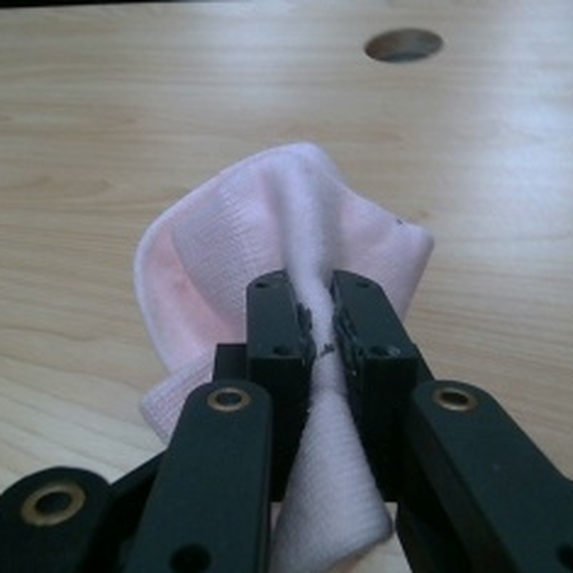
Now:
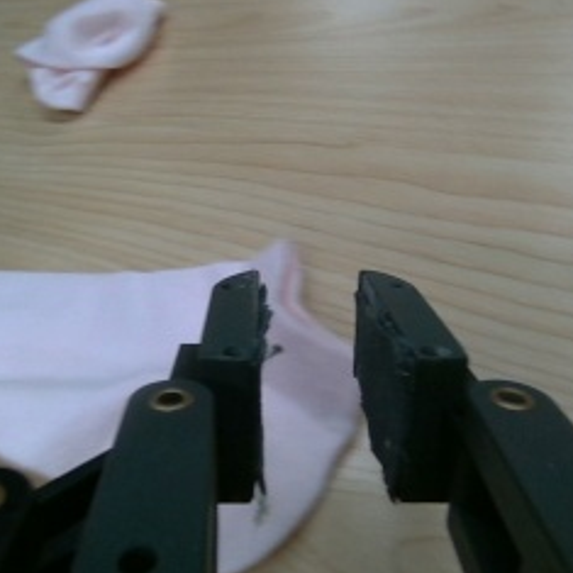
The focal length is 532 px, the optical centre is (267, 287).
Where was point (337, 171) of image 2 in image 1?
[72, 366]
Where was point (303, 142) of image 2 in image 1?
[51, 330]
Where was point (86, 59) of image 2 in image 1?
out of view
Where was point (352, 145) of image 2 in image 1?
[92, 336]
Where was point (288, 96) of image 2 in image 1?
[51, 275]
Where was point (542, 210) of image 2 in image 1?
hidden
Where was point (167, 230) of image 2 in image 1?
out of view
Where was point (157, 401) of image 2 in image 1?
on the gripper
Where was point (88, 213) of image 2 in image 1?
out of view
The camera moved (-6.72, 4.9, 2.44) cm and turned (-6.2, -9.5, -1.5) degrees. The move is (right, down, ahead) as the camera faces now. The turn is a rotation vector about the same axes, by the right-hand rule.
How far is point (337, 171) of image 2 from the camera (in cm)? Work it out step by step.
Same point in image 1: (72, 366)
Lens distortion: small
Without the rotation = (72, 366) rotated by (6.2, 9.5, 1.5) degrees = (167, 302)
Parallax in x = 167 - 337 = -170 px
Pixels from centre = 167 - 267 = -100 px
Depth = (focal length * move right - pixels from centre * move ahead) / parallax = (532 * (-6.72) - (-100) * 2.44) / (-170) = (-3575.04 - (-244)) / (-170) = -3331.04 / (-170) = 19.6 cm
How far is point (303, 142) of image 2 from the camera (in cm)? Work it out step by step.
Same point in image 1: (51, 330)
Lens distortion: small
Without the rotation = (51, 330) rotated by (6.2, 9.5, 1.5) degrees = (148, 267)
Parallax in x = 148 - 303 = -155 px
Pixels from centre = 148 - 267 = -119 px
Depth = (focal length * move right - pixels from centre * move ahead) / parallax = (532 * (-6.72) - (-119) * 2.44) / (-155) = (-3575.04 - (-290.36)) / (-155) = -3284.68 / (-155) = 21.2 cm
